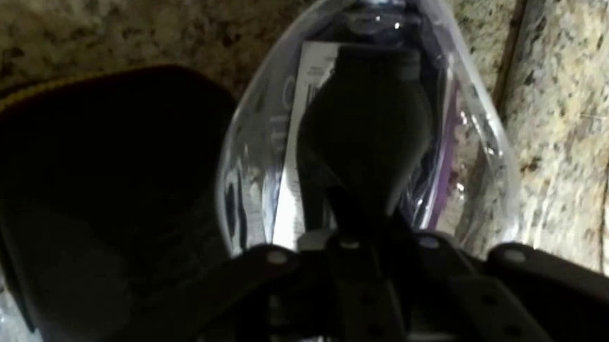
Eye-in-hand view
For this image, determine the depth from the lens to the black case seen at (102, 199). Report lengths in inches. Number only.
6.8
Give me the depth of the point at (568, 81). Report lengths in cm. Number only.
26.7
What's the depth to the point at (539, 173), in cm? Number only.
27.4
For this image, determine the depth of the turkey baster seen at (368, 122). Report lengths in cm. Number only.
14.3
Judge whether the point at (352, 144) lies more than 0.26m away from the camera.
No
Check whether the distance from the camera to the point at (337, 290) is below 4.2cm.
No
